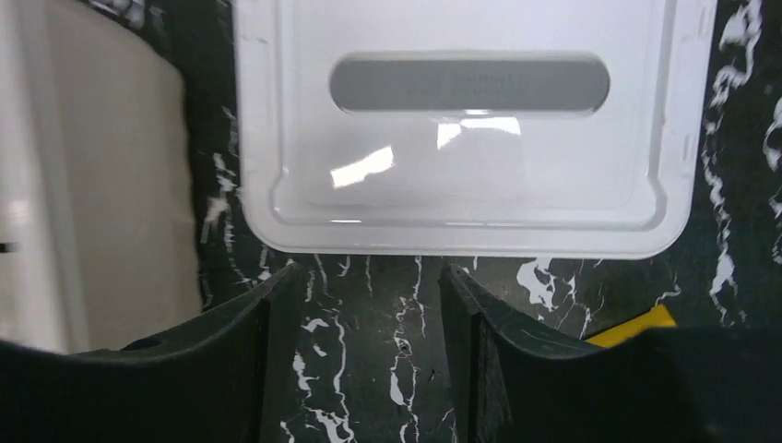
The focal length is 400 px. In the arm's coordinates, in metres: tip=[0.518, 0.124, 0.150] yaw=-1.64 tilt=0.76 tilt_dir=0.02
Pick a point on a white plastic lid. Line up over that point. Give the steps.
White plastic lid: at (465, 128)
Where the gripper would land: (392, 232)
Offset right in the image ≈ 0.047 m
Offset up in the image ≈ 0.065 m
Image right, in the arm's axes = (cos(yaw), sin(yaw)) = (cos(-1.64), sin(-1.64)) = (-0.069, -0.998)
Image up, in the arm's axes = (-sin(yaw), cos(yaw)) = (0.998, -0.069)
Move = offset right × image right + offset up × image up = 0.047 × (-0.069, -0.998) + 0.065 × (0.998, -0.069) = (0.062, -0.051) m
Target = tip + move = (0.518, 0.124) + (0.062, -0.051) = (0.580, 0.073) m
Distance to move = √(0.062² + (-0.051)²) = 0.080 m
Lined up before moving (within 0.02 m)? 0.080 ≥ 0.02, so no
